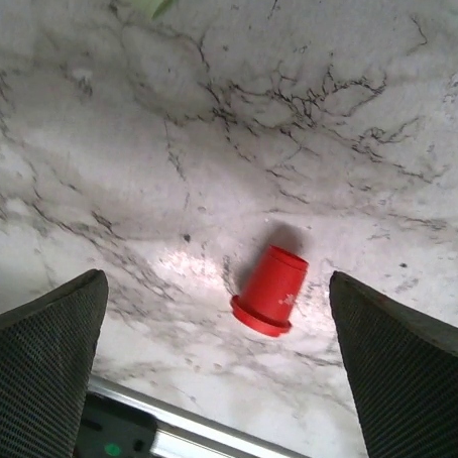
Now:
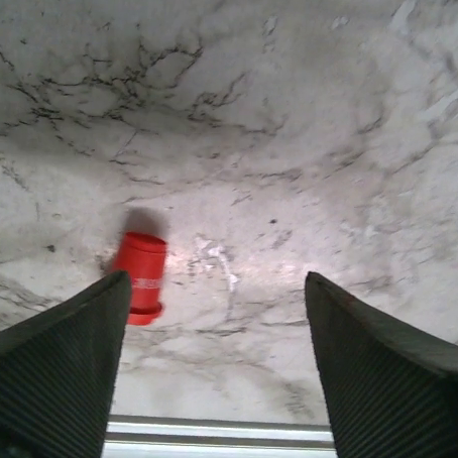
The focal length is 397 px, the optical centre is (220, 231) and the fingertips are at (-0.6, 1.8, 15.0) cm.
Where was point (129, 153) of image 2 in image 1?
[287, 168]
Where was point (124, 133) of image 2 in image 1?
[288, 148]
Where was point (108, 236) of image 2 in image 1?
[242, 240]
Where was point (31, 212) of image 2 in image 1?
[180, 200]
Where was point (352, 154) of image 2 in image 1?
out of view
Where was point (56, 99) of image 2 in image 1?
[237, 104]
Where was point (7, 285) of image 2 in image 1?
[136, 262]
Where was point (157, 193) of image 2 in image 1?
[301, 210]
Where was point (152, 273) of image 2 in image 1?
[290, 289]
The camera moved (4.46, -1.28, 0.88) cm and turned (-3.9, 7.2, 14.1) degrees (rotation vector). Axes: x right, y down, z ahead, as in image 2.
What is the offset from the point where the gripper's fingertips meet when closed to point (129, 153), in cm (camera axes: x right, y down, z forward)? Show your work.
Match in image 1: (287, 168)
Lens distortion: small
Corrected for the turn = (287, 168) rotated by (3.9, -7.2, -14.1) degrees = (217, 133)
Parallax in x = 217 - 129 = 88 px
Pixels from centre = 217 - 220 = -3 px
Depth = (focal length * move right - pixels from centre * move ahead) / parallax = (397 * 4.46 - (-3) * 0.88) / 88 = (1770.62 - (-2.64)) / 88 = 1773.26 / 88 = 20.2 cm
Right of the camera = (x - centre x) * depth / focal length = (129 - 220) * 20.2 / 397 = -4.6 cm
Down from the camera = (y - centre y) * depth / focal length = (153 - 231) * 20.2 / 397 = -4.0 cm
From the fingertips = (right, down, depth) - fingertips = (-4.6, -4.0, 20.2) - (-0.6, 1.8, 15.0) = (-4.0, -5.8, 5.2) cm
Would the fingertips close on that exact spot? no
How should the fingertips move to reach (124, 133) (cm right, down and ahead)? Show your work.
Match in image 1: (288, 148)
Lens distortion: small
Corrected for the turn = (288, 148) rotated by (3.9, -7.2, -14.1) degrees = (213, 112)
Parallax in x = 213 - 124 = 89 px
Pixels from centre = 213 - 220 = -7 px
Depth = (focal length * move right - pixels from centre * move ahead) / parallax = (397 * 4.46 - (-7) * 0.88) / 89 = (1770.62 - (-6.16)) / 89 = 1776.78 / 89 = 20.0 cm
Right of the camera = (x - centre x) * depth / focal length = (124 - 220) * 20.0 / 397 = -4.8 cm
Down from the camera = (y - centre y) * depth / focal length = (133 - 231) * 20.0 / 397 = -4.9 cm
From the fingertips = (right, down, depth) - fingertips = (-4.8, -4.9, 20.0) - (-0.6, 1.8, 15.0) = (-4.2, -6.7, 5.0) cm
Would the fingertips close on that exact spot? no
